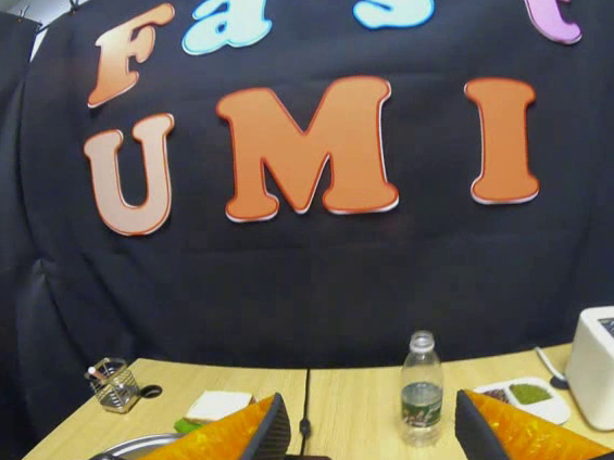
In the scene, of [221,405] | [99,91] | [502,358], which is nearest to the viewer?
[221,405]

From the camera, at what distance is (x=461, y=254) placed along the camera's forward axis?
0.663 m

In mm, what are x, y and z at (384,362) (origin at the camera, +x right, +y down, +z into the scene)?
(169, 346, 728)

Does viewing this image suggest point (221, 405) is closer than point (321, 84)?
Yes

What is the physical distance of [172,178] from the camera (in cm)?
71.4

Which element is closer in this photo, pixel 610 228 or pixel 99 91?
pixel 610 228

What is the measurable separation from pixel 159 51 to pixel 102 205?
0.433 meters

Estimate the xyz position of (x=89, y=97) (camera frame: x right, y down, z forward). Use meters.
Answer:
(-0.588, -0.396, 0.720)

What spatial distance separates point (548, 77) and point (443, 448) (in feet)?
2.787

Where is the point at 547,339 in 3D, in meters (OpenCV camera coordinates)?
(0.570, 0.298, 0.652)

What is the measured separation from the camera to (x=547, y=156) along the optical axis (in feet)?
1.951

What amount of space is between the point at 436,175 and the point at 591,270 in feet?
1.528

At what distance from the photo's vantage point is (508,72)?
22.75 inches

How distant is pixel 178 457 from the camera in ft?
0.288

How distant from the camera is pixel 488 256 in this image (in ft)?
2.147

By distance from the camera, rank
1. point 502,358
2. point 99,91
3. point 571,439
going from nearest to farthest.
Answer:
1. point 571,439
2. point 502,358
3. point 99,91

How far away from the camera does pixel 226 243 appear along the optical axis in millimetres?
724

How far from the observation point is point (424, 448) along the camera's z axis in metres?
0.397

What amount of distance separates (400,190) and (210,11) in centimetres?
66.5

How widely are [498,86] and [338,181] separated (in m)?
0.411

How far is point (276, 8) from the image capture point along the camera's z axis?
637 millimetres

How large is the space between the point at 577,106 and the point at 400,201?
1.618 feet

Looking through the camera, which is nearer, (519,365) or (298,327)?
(519,365)
